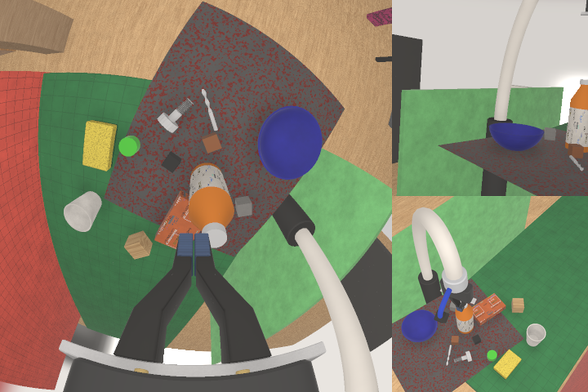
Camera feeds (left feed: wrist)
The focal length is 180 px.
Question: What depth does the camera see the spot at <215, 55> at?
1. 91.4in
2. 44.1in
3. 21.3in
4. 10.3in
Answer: 4

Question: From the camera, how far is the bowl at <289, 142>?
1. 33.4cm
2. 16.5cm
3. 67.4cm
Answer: 1

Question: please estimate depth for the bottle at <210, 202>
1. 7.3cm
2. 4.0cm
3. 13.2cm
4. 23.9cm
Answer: 4

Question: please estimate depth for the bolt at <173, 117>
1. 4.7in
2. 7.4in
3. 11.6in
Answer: 3

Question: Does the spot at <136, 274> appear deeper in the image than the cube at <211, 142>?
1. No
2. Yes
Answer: 2

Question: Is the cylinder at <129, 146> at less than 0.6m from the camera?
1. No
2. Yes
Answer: 2

